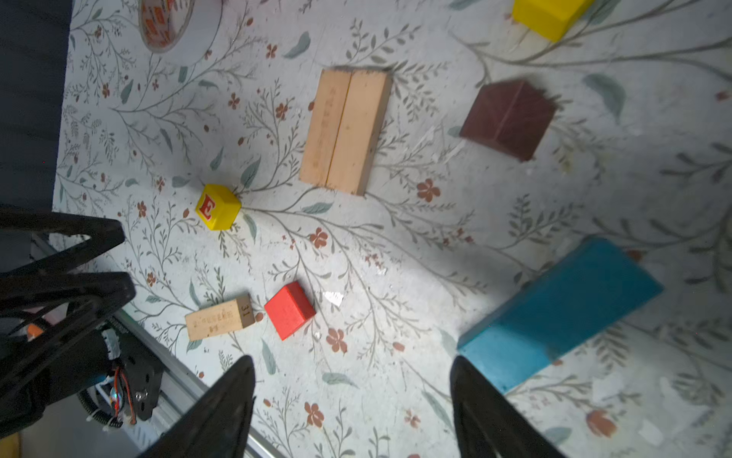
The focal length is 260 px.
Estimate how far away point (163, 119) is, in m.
0.28
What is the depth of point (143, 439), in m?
0.31
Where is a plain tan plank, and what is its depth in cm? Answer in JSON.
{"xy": [334, 83], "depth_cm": 17.5}
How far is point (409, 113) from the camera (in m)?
0.17
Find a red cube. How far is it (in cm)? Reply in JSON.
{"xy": [288, 309], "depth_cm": 19.6}
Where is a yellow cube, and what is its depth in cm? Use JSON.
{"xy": [219, 205], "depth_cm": 22.0}
